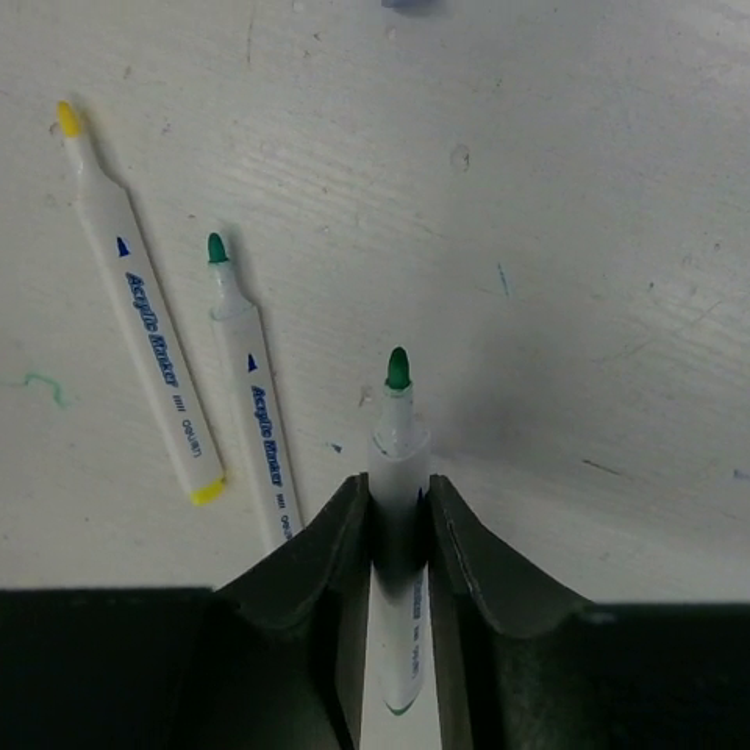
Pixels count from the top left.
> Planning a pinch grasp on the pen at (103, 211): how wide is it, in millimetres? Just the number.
12
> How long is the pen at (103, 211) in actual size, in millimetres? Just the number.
112
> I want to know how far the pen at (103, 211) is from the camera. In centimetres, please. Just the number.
14.9
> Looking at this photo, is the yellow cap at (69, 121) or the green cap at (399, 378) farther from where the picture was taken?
yellow cap
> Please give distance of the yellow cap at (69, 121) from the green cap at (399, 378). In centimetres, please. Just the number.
10.0
